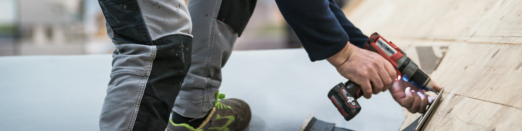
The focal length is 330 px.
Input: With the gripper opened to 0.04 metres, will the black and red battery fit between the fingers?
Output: No.
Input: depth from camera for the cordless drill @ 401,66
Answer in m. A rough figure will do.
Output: 0.75 metres.
